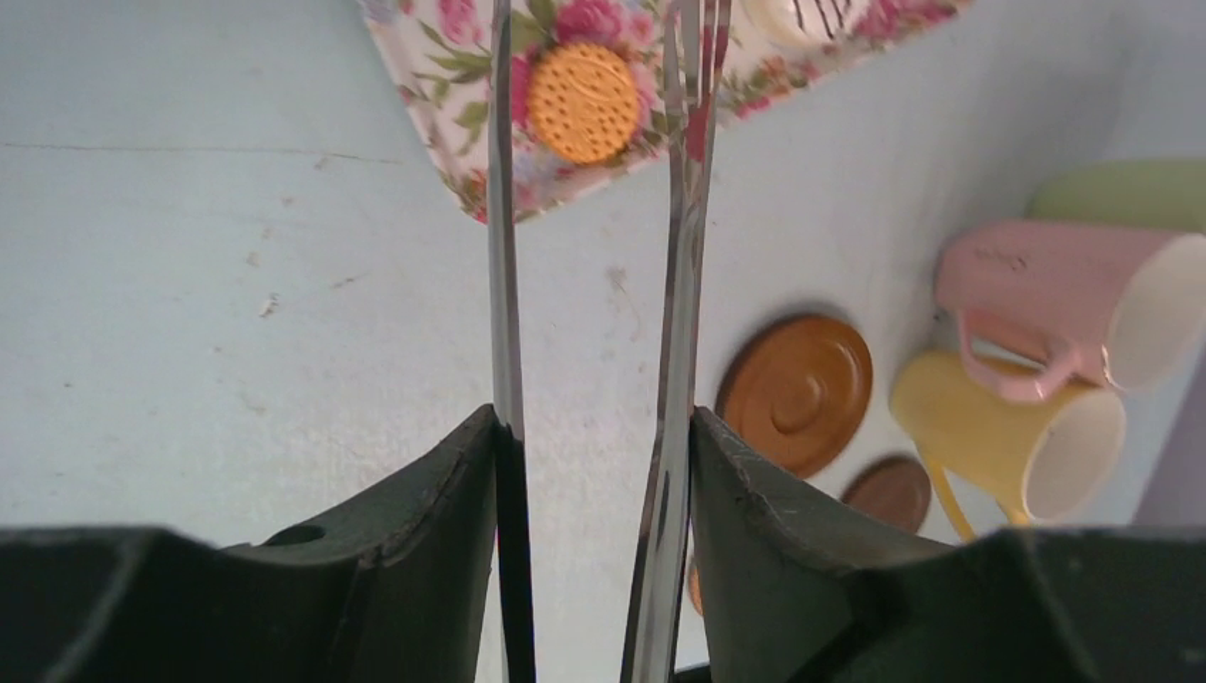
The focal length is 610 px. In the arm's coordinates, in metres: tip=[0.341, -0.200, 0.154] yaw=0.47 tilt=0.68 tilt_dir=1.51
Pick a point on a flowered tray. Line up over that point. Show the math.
Flowered tray: pixel (428, 32)
Going straight down, the gripper lands at: (476, 292)
Gap right in the image ≈ -0.014 m
Gap up in the image ≈ 0.105 m
Image right, in the arm's axes = (cos(yaw), sin(yaw)) = (cos(0.47), sin(0.47)) = (0.892, 0.453)
Image up, in the arm's axes = (-sin(yaw), cos(yaw)) = (-0.453, 0.892)
Move = gap right × image right + gap up × image up = -0.014 × (0.892, 0.453) + 0.105 × (-0.453, 0.892) = (-0.060, 0.087) m
New position = tip + move = (0.341, -0.200) + (-0.060, 0.087) = (0.281, -0.113) m
Length of the move = √((-0.060)² + 0.087²) = 0.106 m
Lined up to begin with (within 0.02 m)? 0.106 ≥ 0.02, so no
